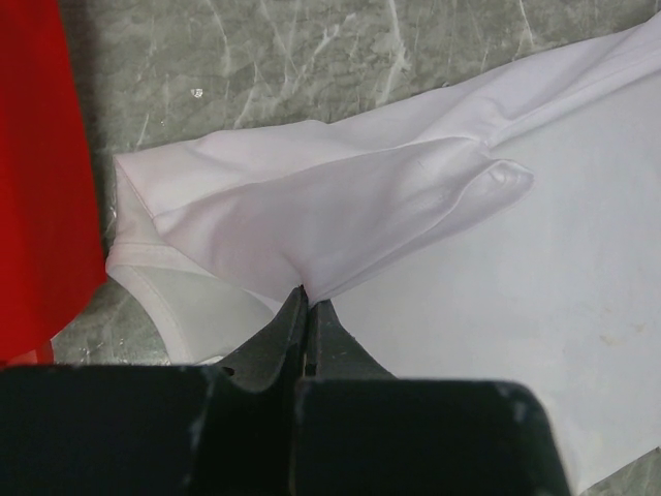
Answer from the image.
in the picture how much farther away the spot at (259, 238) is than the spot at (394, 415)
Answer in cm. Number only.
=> 23.2
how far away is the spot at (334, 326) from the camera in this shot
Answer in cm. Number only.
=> 10.7
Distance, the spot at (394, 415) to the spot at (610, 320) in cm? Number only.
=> 40.4
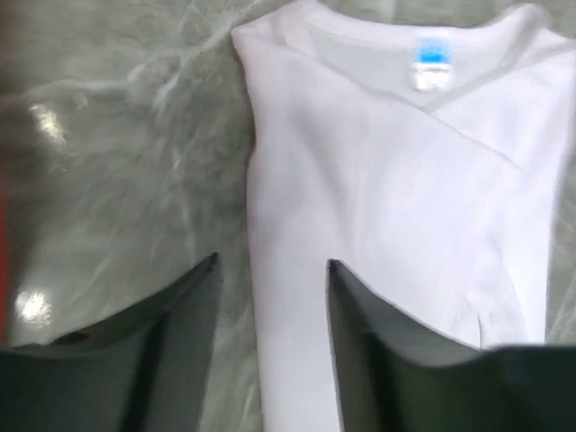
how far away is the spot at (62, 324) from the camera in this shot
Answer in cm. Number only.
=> 20.1
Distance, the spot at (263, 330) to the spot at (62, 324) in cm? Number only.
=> 11.1
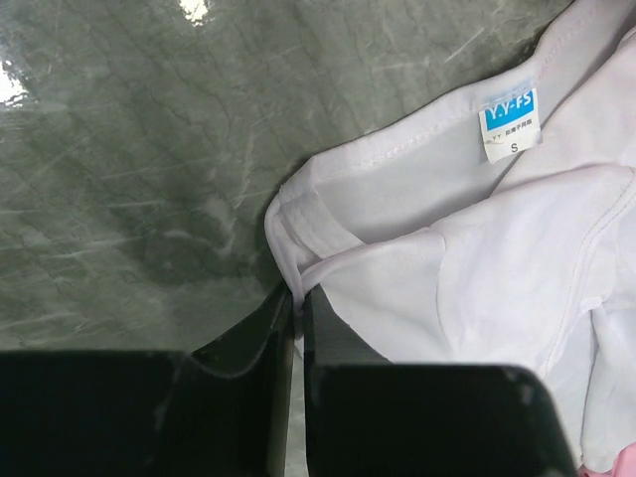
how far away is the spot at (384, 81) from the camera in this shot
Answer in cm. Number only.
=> 14.0
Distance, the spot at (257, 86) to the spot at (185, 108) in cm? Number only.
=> 2.3
